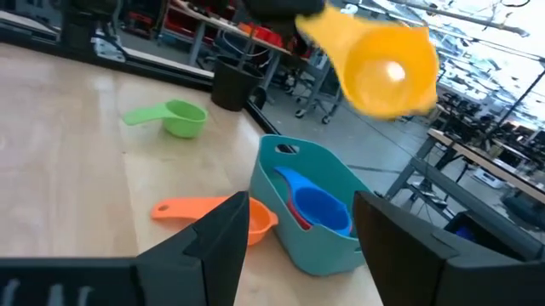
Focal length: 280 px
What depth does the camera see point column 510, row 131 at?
Approximately 2.68 m.
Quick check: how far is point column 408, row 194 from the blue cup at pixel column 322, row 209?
Looks like 2.79 m.
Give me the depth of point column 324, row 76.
That's 3.70 m.
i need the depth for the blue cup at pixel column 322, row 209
Somewhere near 0.38 m.
